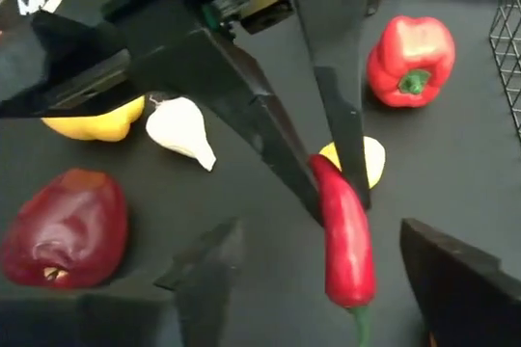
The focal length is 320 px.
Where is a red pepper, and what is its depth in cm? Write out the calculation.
Location: (412, 57)
Opposite edges: (379, 42), (444, 81)
Apparent size = √((444 - 379)² + (81 - 42)²) = 76 px
Real size ≈ 7.0 cm
Distance = focal length × real size / apparent size = 320 × 7.0 / 76 = 29.5 cm
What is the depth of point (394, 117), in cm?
32.0
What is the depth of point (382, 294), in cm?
24.1
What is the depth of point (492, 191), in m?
0.283
